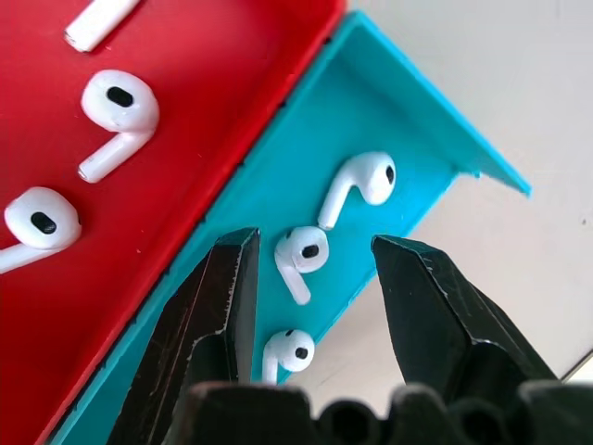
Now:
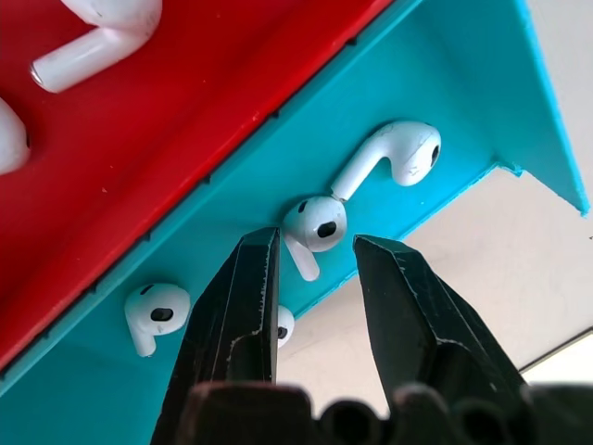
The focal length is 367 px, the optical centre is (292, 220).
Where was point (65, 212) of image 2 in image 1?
[110, 273]
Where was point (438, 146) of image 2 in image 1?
[391, 166]
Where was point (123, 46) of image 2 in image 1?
[137, 141]
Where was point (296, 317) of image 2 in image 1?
[317, 340]
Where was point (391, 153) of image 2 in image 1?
[356, 180]
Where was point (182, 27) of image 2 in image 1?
[176, 120]
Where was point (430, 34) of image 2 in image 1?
[362, 85]
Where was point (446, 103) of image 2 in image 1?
[393, 132]
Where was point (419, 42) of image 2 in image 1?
[355, 92]
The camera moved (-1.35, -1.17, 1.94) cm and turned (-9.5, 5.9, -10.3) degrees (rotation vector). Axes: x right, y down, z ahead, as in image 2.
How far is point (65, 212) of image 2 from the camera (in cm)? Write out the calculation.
Match in image 1: (110, 273)
Lens distortion: small
Corrected for the turn = (110, 273) rotated by (9.5, -5.9, 10.3) degrees = (59, 175)
Parallax in y = 175 - 212 = -37 px
Pixels from centre = 175 - 220 = -45 px
Depth = (focal length * move down - pixels from centre * move ahead) / parallax = (367 * (-1.17) - (-45) * 1.94) / (-37) = (-429.39 - (-87.3)) / (-37) = -342.09 / (-37) = 9.2 cm
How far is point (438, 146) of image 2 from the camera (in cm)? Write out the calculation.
Match in image 1: (391, 166)
Lens distortion: small
Corrected for the turn = (391, 166) rotated by (9.5, -5.9, 10.3) degrees = (368, 120)
Parallax in x = 368 - 438 = -70 px
Pixels from centre = 368 - 292 = 76 px
Depth = (focal length * move right - pixels from centre * move ahead) / parallax = (367 * (-1.35) - 76 * 1.94) / (-70) = (-495.45 - 147.44) / (-70) = -642.89 / (-70) = 9.2 cm
